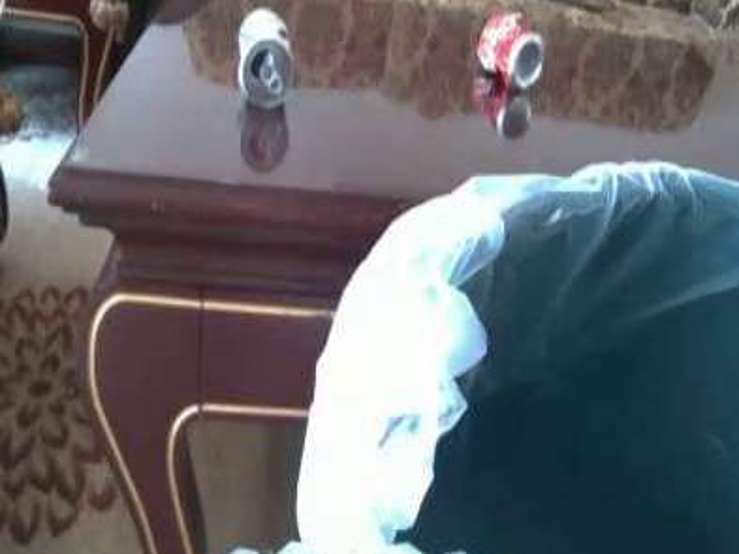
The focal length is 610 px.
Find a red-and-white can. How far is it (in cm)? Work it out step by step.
Position in the image: (508, 46)
Opposite edges: (481, 34), (542, 64)
Size in the image = sqrt((542 - 481)**2 + (64 - 34)**2) = 68 px
Real size ~ 9.6 cm
Distance from the camera = focal length * real size / size in the image = 610 * 9.6 / 68 = 86.1 cm
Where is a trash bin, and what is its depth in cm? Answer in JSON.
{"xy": [670, 457], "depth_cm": 24.1}
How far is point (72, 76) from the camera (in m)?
2.325
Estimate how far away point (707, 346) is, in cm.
22.9
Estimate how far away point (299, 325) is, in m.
0.604
